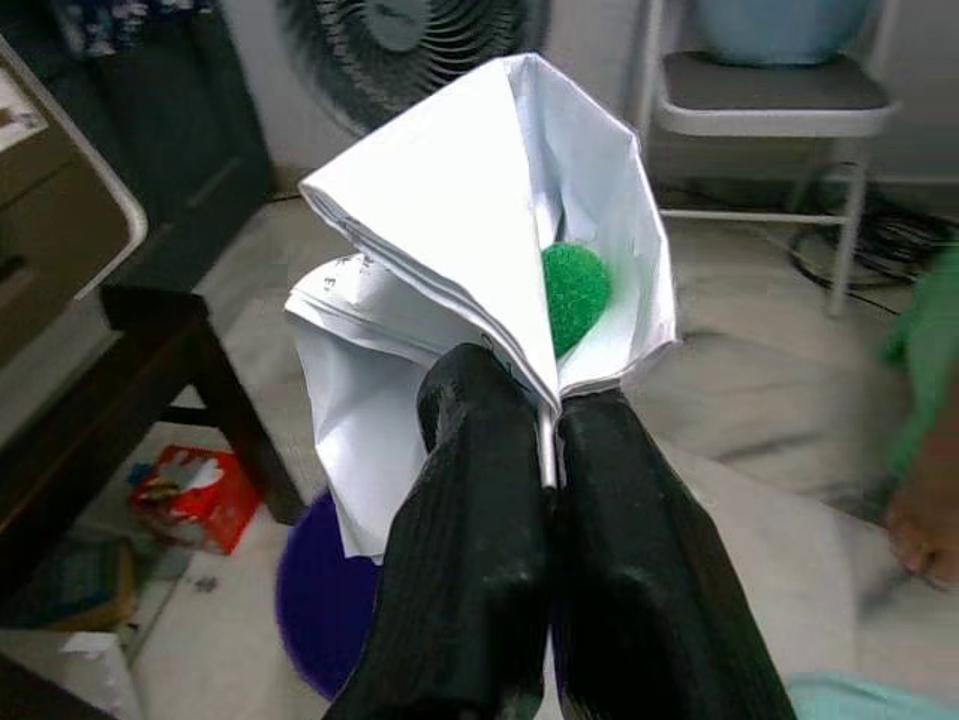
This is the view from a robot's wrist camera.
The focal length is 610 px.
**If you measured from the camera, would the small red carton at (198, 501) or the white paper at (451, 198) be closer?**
the white paper

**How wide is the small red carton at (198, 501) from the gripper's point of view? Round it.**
16cm

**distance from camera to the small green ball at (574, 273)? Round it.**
10cm

